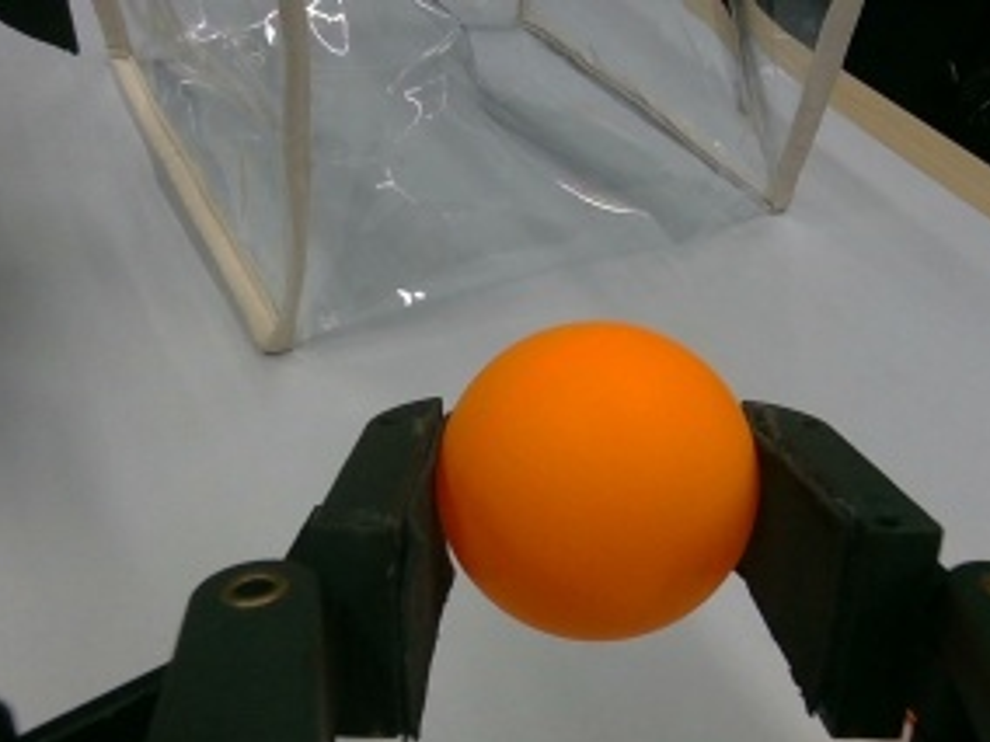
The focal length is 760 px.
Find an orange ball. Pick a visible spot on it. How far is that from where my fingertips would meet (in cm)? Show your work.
Where the fingertips would meet: at (588, 461), depth ≈ 11.2 cm
Orange ball: at (597, 478), depth ≈ 7.8 cm
Ahead = object depth - fingertip depth = 7.8 - 11.2 = -3.4 cm
Right of the fingertips ≈ -0.2 cm
Down from the fingertips ≈ 0.0 cm
Straight-line distance = √(ahead² + right² + down²) = √((-3.4)² + (-0.2)² + 0.0²) = 3.4 cm
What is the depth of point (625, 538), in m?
0.078
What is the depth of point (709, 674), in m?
0.197
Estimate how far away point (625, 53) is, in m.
0.426
